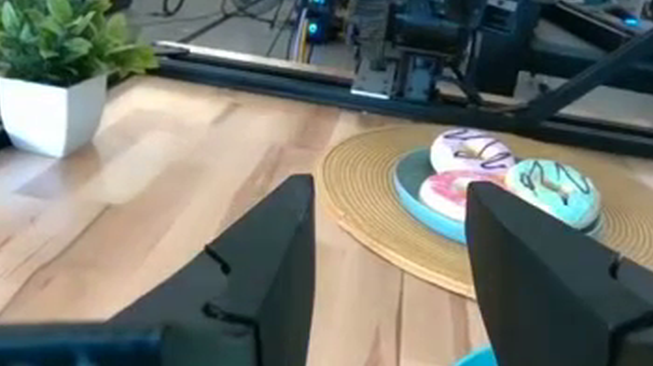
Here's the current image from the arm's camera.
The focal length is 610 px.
Operator: In the photo, does the white-purple donut at (465,150) appear to the left of the hand?
Robot: no
Operator: How far off is the pink-frosted donut at (444,187) from the hand's fingertips?
Robot: 0.381 m
Operator: How much does the wrist need to advance for the fingertips to be even with the white-purple donut at (465,150)?
Robot: 0.395 m
